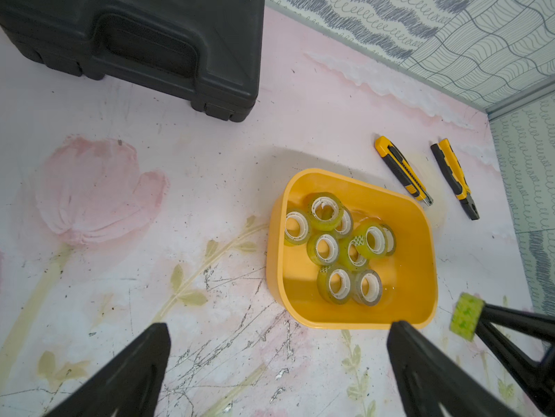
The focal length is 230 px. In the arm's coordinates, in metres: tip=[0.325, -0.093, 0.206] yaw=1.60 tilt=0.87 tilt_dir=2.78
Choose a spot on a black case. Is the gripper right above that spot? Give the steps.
Black case: pixel (180, 47)
Going straight down, the gripper lands at: (210, 305)
Gap right in the picture ≈ -0.063 m
Gap up in the picture ≈ 0.250 m
Picture right, in the arm's axes = (cos(yaw), sin(yaw)) = (cos(1.60), sin(1.60)) = (-0.029, 1.000)
Picture up, in the arm's axes = (-sin(yaw), cos(yaw)) = (-1.000, -0.029)
Move = gap right × picture right + gap up × picture up = -0.063 × (-0.029, 1.000) + 0.250 × (-1.000, -0.029) = (-0.248, -0.070) m
Target = tip + move = (0.325, -0.093) + (-0.248, -0.070) = (0.077, -0.163) m
Distance to move = √((-0.248)² + (-0.070)²) = 0.258 m
Lined up (within 0.02 m)? 0.258 ≥ 0.02, so no
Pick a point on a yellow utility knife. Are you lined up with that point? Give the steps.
Yellow utility knife: pixel (388, 151)
Going straight down, the gripper lands at: (210, 305)
Gap right in the picture ≈ 0.285 m
Gap up in the picture ≈ 0.230 m
Picture right, in the arm's axes = (cos(yaw), sin(yaw)) = (cos(1.60), sin(1.60)) = (-0.029, 1.000)
Picture up, in the arm's axes = (-sin(yaw), cos(yaw)) = (-1.000, -0.029)
Move = gap right × picture right + gap up × picture up = 0.285 × (-0.029, 1.000) + 0.230 × (-1.000, -0.029) = (-0.238, 0.278) m
Target = tip + move = (0.325, -0.093) + (-0.238, 0.278) = (0.087, 0.185) m
Distance to move = √((-0.238)² + 0.278²) = 0.366 m
Lined up (within 0.02 m)? 0.366 ≥ 0.02, so no
